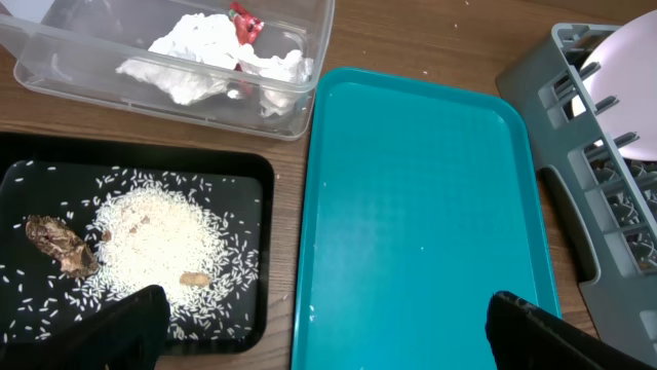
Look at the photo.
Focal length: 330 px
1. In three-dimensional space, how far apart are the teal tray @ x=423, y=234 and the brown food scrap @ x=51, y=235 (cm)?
around 36.7 cm
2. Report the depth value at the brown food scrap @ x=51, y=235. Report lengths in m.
around 0.289 m
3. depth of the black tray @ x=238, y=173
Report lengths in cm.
around 36.2 cm
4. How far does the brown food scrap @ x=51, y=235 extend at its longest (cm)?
around 7.2 cm
